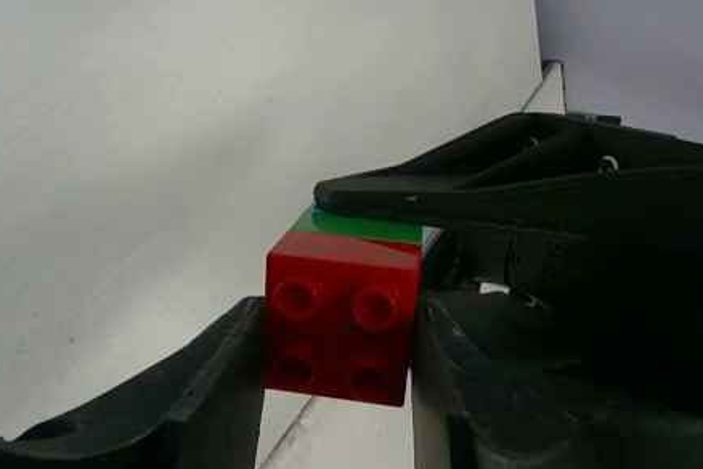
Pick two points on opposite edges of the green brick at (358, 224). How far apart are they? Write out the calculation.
Real size ≈ 3.0 cm
Edges: (300, 217), (421, 232)
Size in pixels = √((421 - 300)² + (232 - 217)²) = 122 px
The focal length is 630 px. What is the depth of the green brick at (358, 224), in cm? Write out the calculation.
Depth = focal length × real size / size in pixels = 630 × 3.0 / 122 = 15.5 cm
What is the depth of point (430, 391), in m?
0.090
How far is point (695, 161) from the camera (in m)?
0.158
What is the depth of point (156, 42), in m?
0.317
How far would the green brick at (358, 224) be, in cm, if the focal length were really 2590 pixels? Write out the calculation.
Depth = focal length × real size / size in pixels = 2590 × 3.0 / 122 = 63.7 cm
